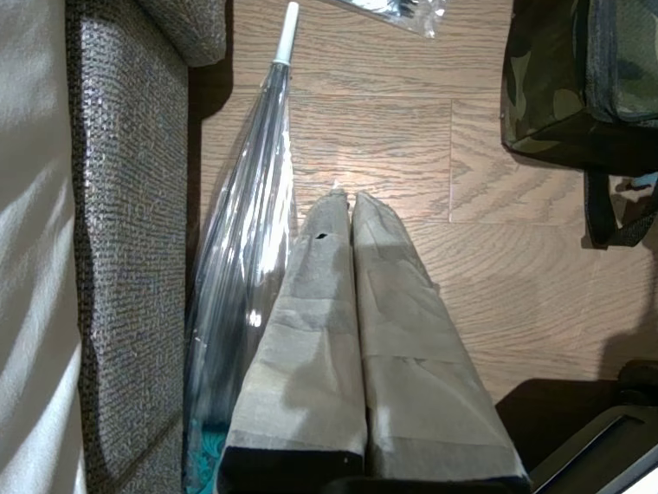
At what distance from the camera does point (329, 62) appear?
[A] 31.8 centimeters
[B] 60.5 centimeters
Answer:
B
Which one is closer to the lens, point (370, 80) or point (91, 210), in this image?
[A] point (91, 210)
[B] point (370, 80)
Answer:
A
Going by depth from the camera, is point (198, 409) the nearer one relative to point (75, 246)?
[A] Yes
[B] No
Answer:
B
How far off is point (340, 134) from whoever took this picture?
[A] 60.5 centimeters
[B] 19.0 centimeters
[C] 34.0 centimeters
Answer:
A
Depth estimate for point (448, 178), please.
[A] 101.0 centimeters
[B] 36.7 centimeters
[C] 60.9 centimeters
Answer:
C
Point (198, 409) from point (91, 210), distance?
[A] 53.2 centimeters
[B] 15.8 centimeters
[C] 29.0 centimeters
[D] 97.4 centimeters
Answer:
C
